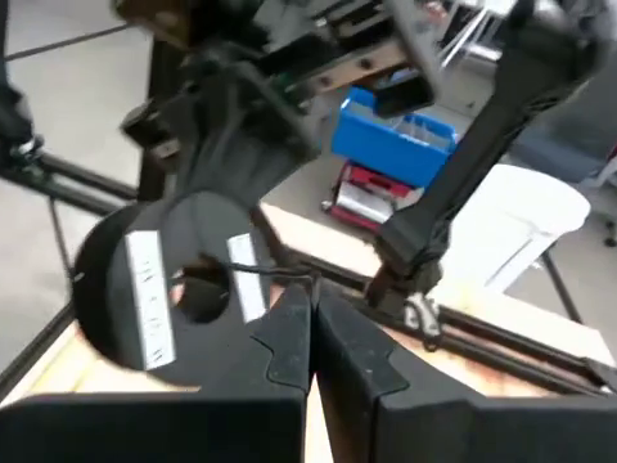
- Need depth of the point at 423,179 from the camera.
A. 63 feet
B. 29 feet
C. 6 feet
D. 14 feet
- C. 6 feet
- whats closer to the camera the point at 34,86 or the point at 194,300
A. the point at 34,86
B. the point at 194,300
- B. the point at 194,300
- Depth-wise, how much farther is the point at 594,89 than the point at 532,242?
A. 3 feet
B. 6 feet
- A. 3 feet
